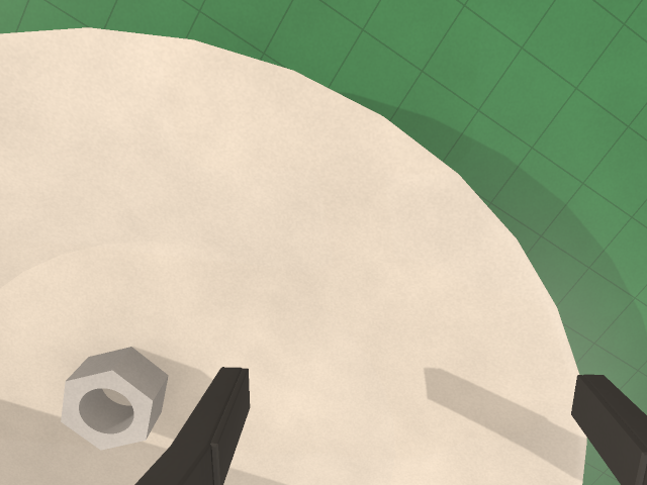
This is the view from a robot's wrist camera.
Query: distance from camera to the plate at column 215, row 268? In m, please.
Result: 0.148
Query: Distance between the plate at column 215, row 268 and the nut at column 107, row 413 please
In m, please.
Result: 0.061
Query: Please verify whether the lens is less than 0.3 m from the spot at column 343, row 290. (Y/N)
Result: Y
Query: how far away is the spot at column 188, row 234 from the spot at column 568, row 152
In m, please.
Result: 0.112
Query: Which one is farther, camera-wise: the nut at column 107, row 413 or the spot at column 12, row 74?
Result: nut at column 107, row 413
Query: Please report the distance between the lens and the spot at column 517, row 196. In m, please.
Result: 0.141
